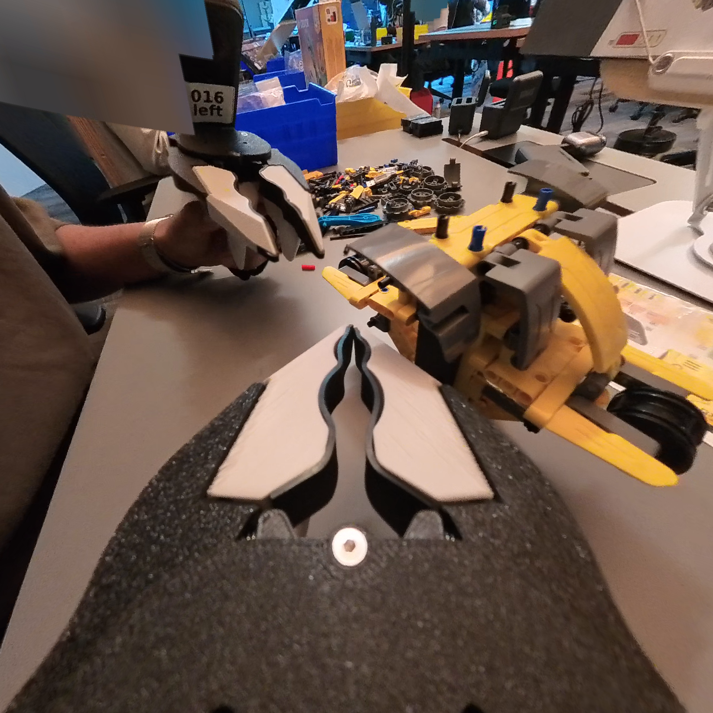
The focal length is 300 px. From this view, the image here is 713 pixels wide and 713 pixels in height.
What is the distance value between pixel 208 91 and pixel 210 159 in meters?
0.052

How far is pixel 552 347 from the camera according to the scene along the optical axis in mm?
139

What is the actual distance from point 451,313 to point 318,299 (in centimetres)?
22.1

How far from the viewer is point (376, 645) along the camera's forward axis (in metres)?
0.041

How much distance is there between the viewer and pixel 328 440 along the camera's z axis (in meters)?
0.077

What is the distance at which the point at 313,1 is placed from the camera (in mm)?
2040

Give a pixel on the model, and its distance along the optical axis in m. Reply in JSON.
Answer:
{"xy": [501, 328], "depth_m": 0.130}

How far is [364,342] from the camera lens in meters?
0.121

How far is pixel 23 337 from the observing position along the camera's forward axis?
0.232 meters

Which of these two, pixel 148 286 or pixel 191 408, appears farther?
pixel 148 286

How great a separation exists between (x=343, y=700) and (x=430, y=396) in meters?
0.067

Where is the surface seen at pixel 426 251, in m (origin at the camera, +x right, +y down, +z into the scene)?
(0.025, -0.037, 0.105)

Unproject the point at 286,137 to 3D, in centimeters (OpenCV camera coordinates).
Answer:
(-12.2, -38.3, 52.3)

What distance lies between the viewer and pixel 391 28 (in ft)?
11.386

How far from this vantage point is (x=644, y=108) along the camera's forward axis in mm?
2932

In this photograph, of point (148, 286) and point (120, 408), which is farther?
point (148, 286)

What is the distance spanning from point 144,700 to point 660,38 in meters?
0.414

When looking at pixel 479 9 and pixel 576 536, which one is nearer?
pixel 576 536
